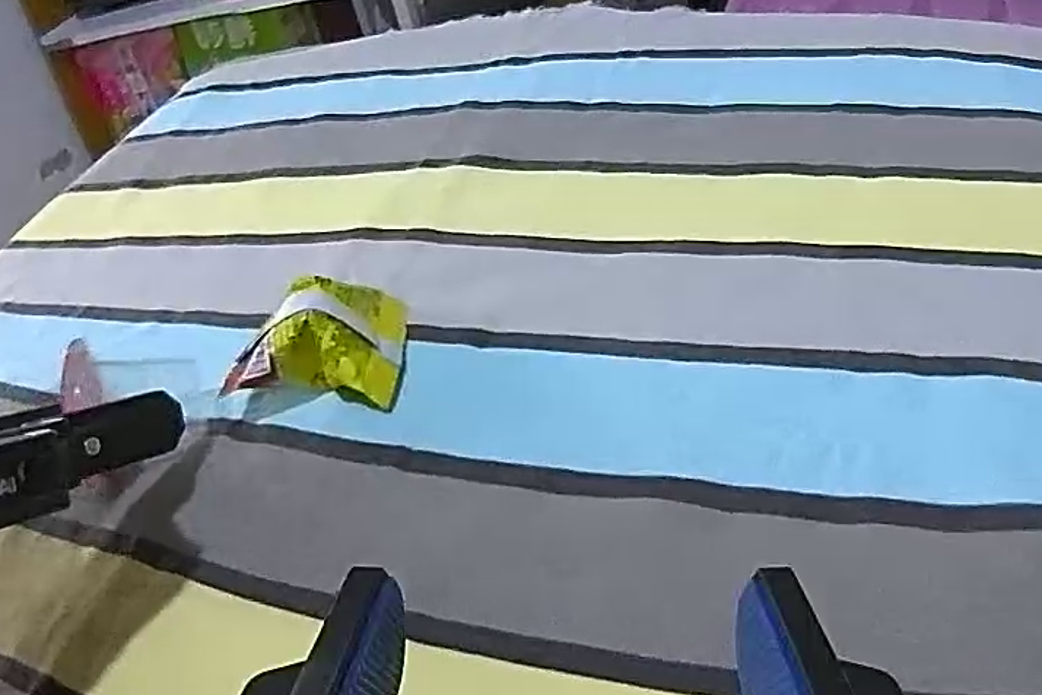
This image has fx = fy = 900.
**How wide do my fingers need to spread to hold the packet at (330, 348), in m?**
0.05 m

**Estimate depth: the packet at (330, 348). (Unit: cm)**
26 cm

